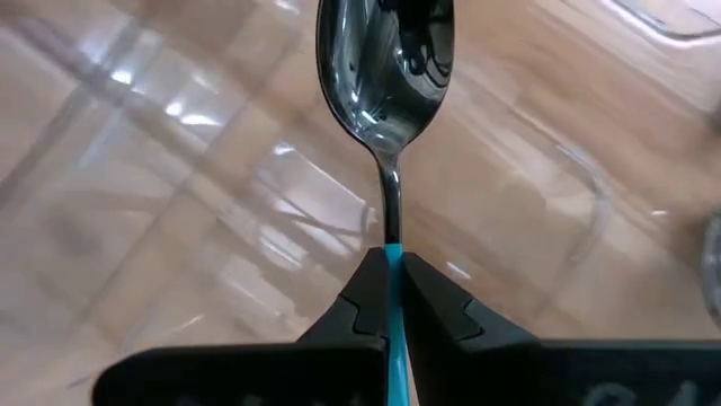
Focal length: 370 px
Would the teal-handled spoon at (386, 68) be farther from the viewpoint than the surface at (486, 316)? yes
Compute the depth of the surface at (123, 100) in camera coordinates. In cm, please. 19.3 centimetres or so.
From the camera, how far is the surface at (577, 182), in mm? 170 millimetres or so.
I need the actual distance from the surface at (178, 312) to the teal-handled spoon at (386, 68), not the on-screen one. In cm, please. 15.8 centimetres or so.
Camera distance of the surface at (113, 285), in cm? Close to 18.6 centimetres.
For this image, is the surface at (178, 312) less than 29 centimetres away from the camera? yes
